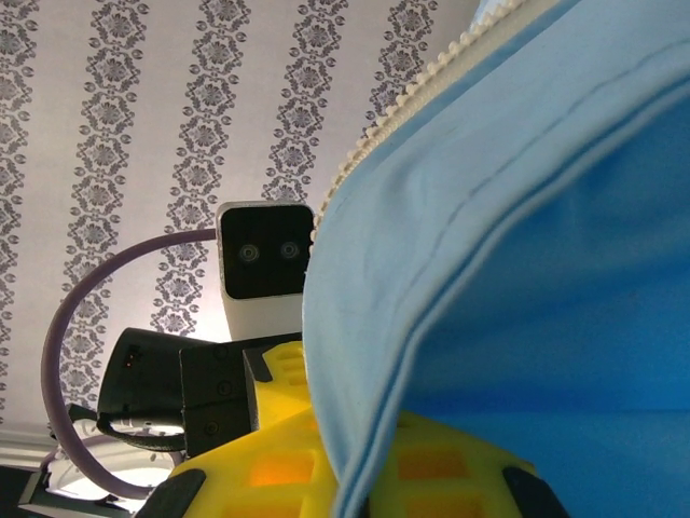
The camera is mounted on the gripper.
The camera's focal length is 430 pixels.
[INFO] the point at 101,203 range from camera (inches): 25
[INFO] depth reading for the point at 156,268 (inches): 26
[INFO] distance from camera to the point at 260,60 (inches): 24
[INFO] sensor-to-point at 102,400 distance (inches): 9
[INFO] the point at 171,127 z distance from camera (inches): 25
